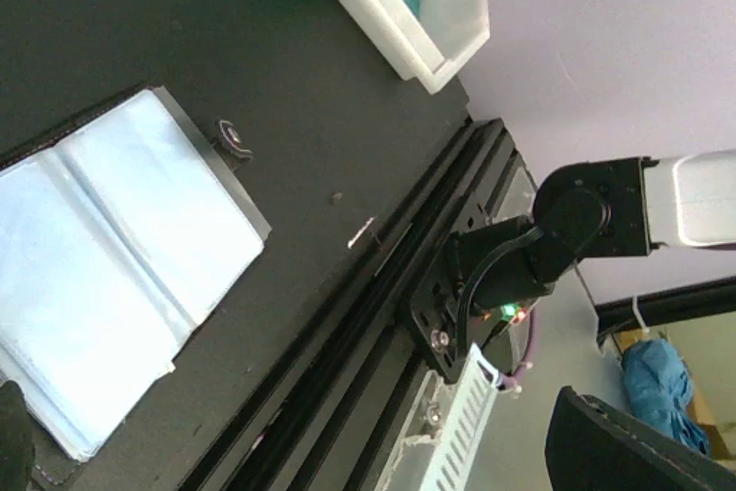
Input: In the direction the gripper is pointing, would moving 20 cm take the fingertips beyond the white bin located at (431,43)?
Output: nope
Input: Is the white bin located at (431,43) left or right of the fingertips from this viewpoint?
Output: right
